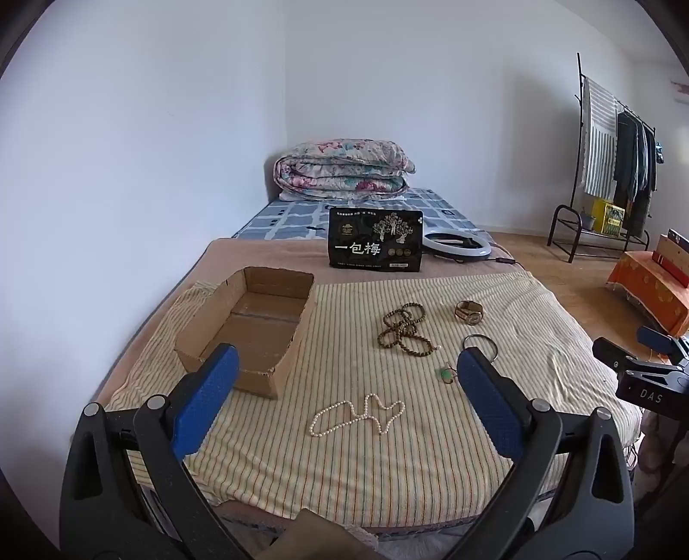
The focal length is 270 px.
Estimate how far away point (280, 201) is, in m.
1.399
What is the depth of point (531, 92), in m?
1.359
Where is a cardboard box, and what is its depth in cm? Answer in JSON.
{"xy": [259, 312], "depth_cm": 49.3}
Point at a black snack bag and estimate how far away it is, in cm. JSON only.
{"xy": [364, 238], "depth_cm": 65.4}
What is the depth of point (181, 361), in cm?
31.9
